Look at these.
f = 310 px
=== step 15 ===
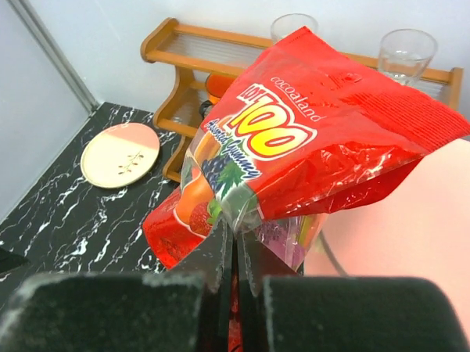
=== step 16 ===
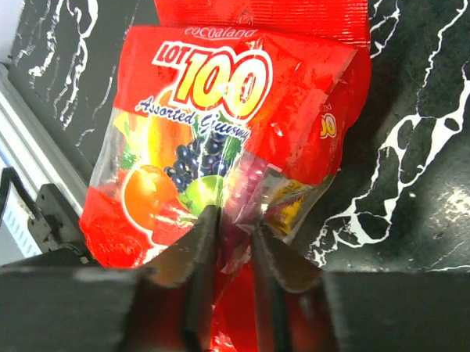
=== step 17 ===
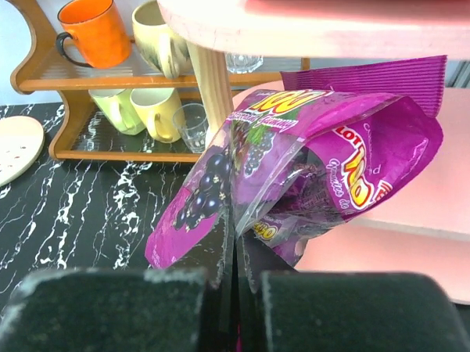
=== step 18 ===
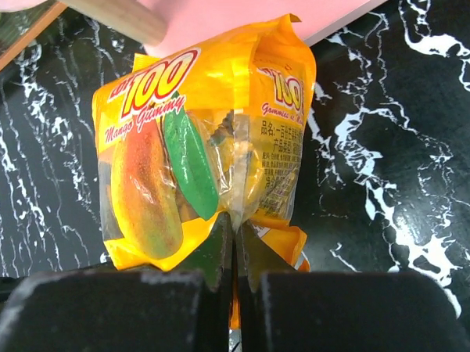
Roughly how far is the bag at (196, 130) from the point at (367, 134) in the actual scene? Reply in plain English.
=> That's roughly 16.5 centimeters.
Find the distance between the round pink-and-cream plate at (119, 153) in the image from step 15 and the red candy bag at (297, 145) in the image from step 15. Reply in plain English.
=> It's about 75.4 centimeters.
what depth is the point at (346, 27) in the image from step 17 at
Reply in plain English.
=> Its depth is about 13.6 centimeters.
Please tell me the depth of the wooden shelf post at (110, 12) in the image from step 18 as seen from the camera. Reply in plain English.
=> About 23.7 centimeters from the camera.
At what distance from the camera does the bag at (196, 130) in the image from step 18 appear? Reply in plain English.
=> The depth is 12.5 centimeters.
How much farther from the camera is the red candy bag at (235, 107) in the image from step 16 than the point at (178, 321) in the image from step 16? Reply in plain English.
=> Around 8.4 centimeters deeper.
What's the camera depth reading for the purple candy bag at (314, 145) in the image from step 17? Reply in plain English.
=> Maybe 11.3 centimeters.
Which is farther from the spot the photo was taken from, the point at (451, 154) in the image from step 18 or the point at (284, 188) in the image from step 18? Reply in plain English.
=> The point at (451, 154) in the image from step 18 is the farther one.
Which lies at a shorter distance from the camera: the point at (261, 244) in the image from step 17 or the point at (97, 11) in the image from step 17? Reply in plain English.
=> That would be the point at (261, 244) in the image from step 17.
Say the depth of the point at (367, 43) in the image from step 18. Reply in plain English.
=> 23.7 centimeters from the camera.
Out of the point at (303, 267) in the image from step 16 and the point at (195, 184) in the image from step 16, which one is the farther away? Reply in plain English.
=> Probably the point at (195, 184) in the image from step 16.
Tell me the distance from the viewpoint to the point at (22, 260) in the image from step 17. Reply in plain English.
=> That's 50.2 centimeters.
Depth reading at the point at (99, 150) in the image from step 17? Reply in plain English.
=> It's 62.8 centimeters away.
